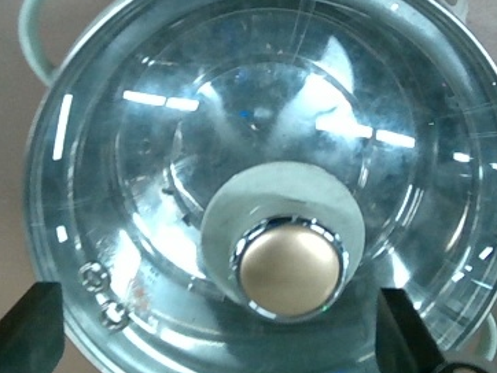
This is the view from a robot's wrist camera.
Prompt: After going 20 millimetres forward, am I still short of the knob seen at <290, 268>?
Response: Yes.

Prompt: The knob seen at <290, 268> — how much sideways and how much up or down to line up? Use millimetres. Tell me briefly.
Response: 24 millimetres right and 3 millimetres up.

